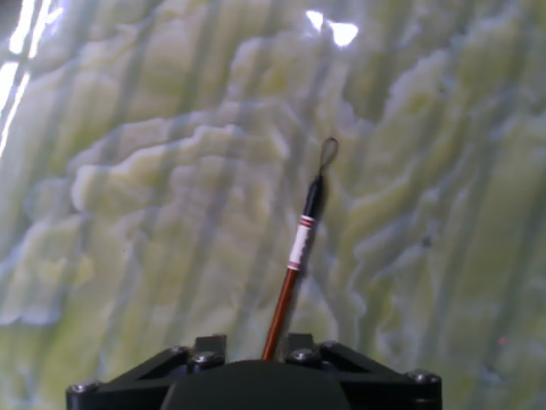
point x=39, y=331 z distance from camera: 0.342 meters
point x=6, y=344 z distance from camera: 0.343 meters
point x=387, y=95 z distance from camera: 0.339 meters
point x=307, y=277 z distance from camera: 0.340 meters
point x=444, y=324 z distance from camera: 0.338 meters
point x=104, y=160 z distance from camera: 0.342 meters
